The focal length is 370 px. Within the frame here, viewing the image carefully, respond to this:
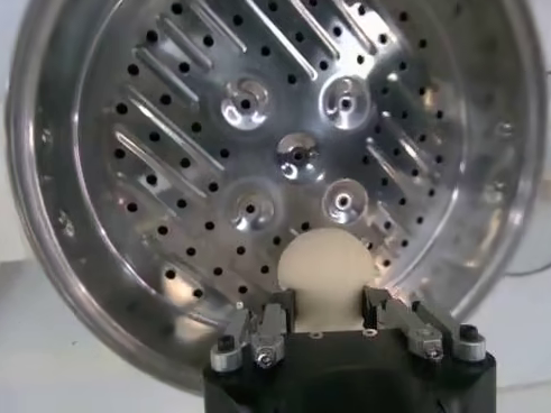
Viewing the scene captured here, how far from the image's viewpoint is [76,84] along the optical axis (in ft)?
0.684

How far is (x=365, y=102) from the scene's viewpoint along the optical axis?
27.0 centimetres

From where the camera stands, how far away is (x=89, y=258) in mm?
217

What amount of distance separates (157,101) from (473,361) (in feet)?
0.738

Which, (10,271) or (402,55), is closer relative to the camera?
(402,55)

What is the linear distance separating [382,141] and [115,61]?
0.188 m

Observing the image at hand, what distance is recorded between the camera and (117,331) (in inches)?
8.12

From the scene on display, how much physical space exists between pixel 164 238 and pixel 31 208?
0.094m

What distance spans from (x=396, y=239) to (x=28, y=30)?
0.895 feet

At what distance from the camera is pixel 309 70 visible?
256 millimetres

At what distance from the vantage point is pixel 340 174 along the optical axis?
0.281m

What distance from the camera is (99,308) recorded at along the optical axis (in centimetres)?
20.3

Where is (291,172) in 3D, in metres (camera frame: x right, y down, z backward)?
(0.012, -0.025, -0.272)

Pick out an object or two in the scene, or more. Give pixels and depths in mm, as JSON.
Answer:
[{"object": "perforated tray", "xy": [286, 158], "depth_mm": 269}]

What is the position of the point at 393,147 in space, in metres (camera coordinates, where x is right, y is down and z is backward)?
(0.093, -0.046, -0.285)

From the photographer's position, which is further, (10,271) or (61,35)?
(10,271)

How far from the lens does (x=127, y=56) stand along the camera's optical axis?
230 millimetres

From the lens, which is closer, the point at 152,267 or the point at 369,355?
the point at 369,355
